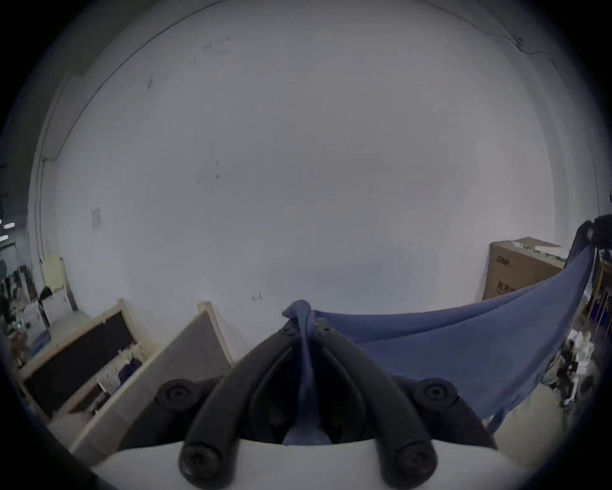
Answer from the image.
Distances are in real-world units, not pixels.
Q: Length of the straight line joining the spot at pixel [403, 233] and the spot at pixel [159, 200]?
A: About 1153 millimetres apart.
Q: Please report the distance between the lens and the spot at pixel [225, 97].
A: 586 millimetres from the camera.
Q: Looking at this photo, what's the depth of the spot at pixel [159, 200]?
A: The spot at pixel [159, 200] sits about 708 millimetres away.
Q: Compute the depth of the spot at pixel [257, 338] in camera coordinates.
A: About 812 millimetres from the camera.
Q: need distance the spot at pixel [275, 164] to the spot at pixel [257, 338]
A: Somewhere around 806 millimetres.
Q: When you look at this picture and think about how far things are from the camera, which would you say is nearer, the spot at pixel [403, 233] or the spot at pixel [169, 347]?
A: The spot at pixel [169, 347] is the nearer one.
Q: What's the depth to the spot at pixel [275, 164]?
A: The depth is 646 millimetres.
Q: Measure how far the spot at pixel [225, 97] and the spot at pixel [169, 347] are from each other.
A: Around 1045 millimetres, point to point.
